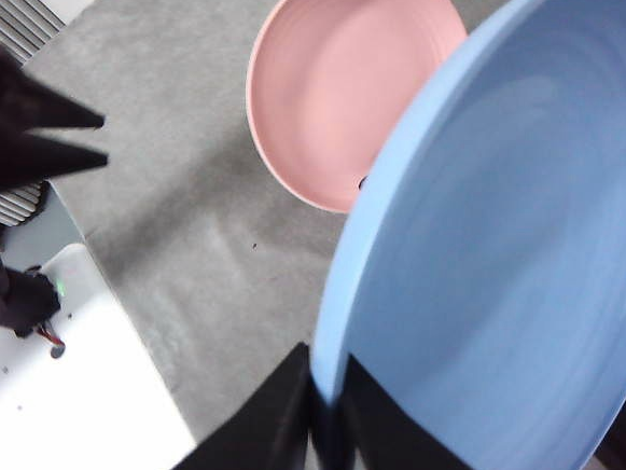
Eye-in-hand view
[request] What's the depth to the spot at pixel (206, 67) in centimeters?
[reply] 59.4
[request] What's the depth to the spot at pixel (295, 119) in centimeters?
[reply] 41.8
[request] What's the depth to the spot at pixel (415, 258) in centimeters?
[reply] 13.8
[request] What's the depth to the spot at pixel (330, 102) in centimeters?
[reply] 42.4
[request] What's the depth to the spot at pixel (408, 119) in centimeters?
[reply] 9.7
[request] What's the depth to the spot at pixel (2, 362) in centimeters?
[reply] 54.0
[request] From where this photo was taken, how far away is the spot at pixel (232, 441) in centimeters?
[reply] 7.7
